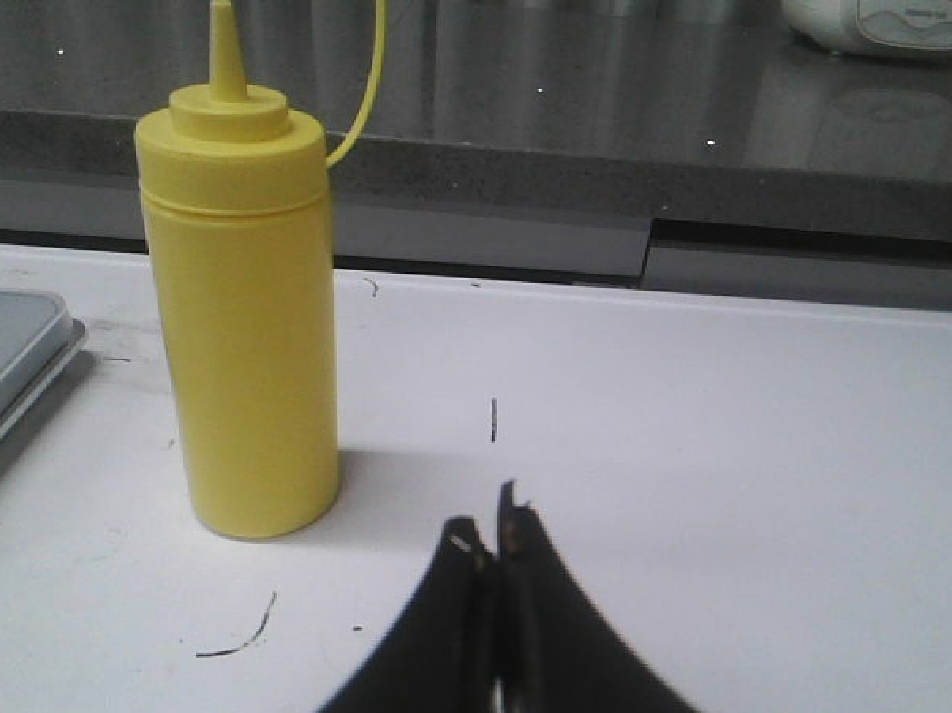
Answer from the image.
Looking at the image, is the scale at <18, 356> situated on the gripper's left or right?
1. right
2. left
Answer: 2
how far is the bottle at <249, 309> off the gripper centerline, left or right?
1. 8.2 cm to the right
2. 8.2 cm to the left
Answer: 2
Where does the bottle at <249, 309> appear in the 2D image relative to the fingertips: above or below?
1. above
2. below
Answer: 1
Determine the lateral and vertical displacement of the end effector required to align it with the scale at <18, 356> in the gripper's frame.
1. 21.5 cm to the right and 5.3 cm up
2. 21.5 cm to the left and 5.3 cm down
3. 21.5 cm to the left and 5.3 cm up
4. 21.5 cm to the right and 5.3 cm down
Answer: 2
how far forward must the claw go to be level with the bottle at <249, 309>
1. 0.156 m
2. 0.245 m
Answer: 1
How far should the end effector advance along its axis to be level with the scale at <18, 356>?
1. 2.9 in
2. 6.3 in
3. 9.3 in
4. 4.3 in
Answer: 3
